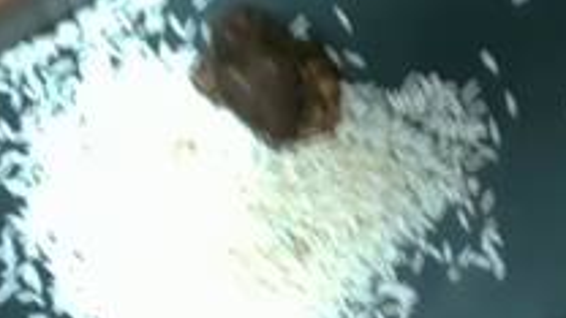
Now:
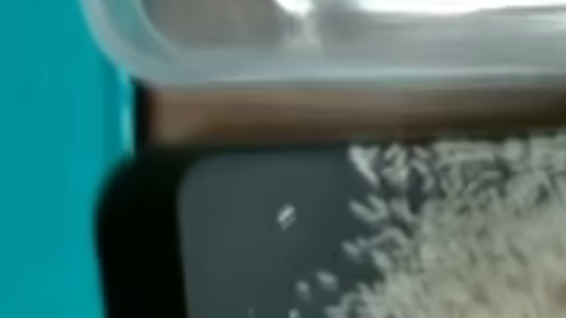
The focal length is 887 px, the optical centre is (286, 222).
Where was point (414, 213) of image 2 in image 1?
[18, 130]
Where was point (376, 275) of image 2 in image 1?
[18, 202]
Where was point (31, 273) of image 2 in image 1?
out of view
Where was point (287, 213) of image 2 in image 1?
out of view
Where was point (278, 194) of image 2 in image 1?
out of view
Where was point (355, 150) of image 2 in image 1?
out of view
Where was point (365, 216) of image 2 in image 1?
out of view
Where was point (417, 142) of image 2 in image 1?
out of view
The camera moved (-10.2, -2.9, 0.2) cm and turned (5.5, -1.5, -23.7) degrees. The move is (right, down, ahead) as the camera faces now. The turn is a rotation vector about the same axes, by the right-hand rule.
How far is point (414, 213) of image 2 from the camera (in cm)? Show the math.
Same point in image 1: (18, 130)
Lens distortion: small
Without the rotation = (18, 130) rotated by (-5.5, 1.5, 23.7) degrees = (86, 120)
Disparity in x = 86 - 414 = -328 px
Pixels from centre = 86 - 286 = -200 px
Depth = (focal length * move right - pixels from centre * move ahead) / disparity = (887 * (-10.2) - (-200) * 0.2) / (-328) = (-9047.4 - (-40)) / (-328) = -9007.4 / (-328) = 27.5 cm
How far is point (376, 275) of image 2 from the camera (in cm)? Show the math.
Same point in image 1: (18, 202)
Lens distortion: small
Without the rotation = (18, 202) rotated by (-5.5, 1.5, 23.7) degrees = (56, 184)
Disparity in x = 56 - 376 = -320 px
Pixels from centre = 56 - 286 = -230 px
Depth = (focal length * move right - pixels from centre * move ahead) / disparity = (887 * (-10.2) - (-230) * 0.2) / (-320) = (-9047.4 - (-46)) / (-320) = -9001.4 / (-320) = 28.1 cm
